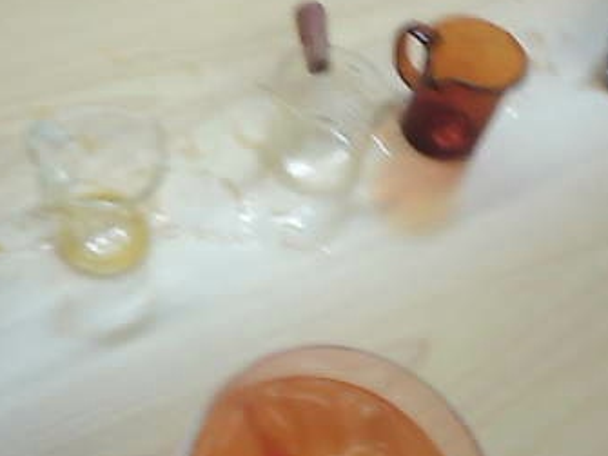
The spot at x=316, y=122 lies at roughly 0.492 m from the camera.
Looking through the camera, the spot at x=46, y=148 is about 0.444 m away.
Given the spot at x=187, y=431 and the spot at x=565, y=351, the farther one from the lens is the spot at x=565, y=351.
